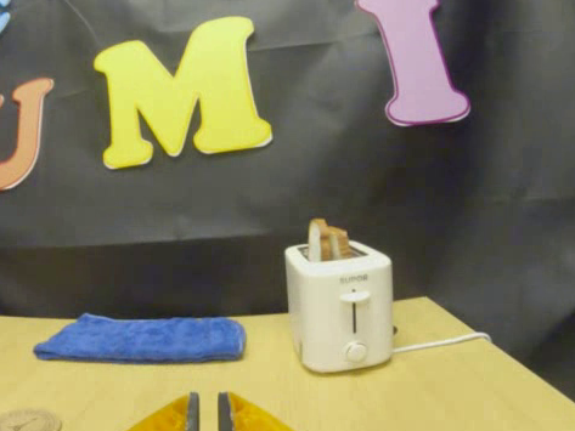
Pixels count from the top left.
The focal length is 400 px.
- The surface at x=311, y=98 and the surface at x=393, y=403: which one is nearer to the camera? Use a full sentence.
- In the comparison between the surface at x=311, y=98 and the surface at x=393, y=403, the closer to the camera is the surface at x=393, y=403.
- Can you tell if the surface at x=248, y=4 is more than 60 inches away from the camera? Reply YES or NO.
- NO
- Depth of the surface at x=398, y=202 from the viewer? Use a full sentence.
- The distance between the lens and the surface at x=398, y=202 is 26.6 inches.
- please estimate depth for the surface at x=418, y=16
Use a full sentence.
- The surface at x=418, y=16 is at a depth of 23.6 inches.
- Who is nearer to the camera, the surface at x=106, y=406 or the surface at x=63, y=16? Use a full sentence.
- Comparing the surface at x=106, y=406 and the surface at x=63, y=16, the smaller distance from the camera belongs to the surface at x=106, y=406.
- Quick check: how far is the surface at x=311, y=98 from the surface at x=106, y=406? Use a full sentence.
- The Euclidean distance from the surface at x=311, y=98 to the surface at x=106, y=406 measures 25.2 inches.
